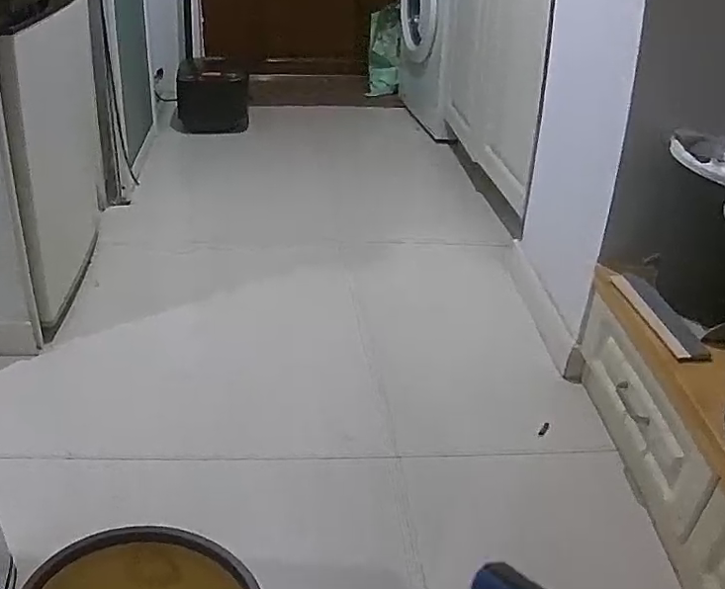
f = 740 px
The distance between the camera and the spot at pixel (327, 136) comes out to 2.65 m.
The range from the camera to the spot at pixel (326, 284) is 1.72 m.
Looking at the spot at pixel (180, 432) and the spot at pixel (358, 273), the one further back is the spot at pixel (358, 273).
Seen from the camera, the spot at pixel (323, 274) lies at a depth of 1.76 m.
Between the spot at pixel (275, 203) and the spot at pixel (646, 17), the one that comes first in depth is the spot at pixel (646, 17).
